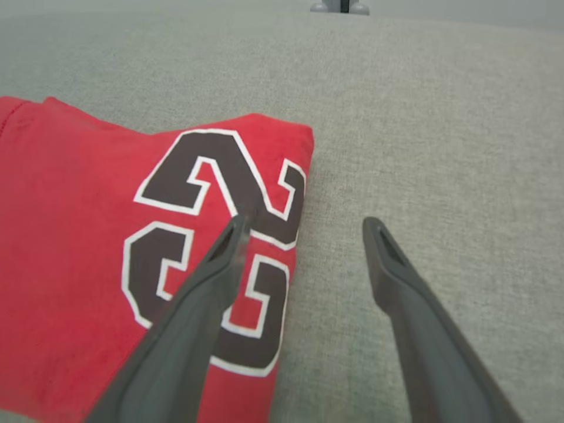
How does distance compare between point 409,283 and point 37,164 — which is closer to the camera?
point 409,283

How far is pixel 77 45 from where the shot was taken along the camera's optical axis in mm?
313

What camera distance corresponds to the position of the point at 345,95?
0.671 ft

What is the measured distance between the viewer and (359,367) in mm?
120

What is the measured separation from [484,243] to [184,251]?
0.464ft

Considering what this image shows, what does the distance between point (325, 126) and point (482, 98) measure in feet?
0.37

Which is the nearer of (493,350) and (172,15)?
(493,350)

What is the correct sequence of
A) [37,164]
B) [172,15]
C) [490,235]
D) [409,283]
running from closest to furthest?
[409,283]
[490,235]
[37,164]
[172,15]

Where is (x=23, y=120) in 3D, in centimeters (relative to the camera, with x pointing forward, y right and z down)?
(17.2, -14.8, -5.2)

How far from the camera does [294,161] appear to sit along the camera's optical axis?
0.457 feet

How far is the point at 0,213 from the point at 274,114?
0.534 feet

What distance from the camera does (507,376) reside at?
10.9cm

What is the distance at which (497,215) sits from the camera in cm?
14.1

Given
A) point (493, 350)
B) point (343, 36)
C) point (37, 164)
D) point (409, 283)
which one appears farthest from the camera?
point (343, 36)

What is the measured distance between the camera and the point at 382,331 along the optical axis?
4.91 inches

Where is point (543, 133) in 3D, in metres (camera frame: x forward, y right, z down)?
(0.165, 0.167, -0.050)

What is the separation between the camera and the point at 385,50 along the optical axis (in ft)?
0.77

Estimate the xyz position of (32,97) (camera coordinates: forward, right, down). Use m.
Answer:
(0.259, -0.216, -0.098)

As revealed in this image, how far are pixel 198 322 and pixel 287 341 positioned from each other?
0.234ft

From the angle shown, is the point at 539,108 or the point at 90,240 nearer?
the point at 90,240

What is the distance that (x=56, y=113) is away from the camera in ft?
0.57

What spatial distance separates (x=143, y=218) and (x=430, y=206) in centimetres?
14.1

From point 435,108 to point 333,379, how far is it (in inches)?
6.96
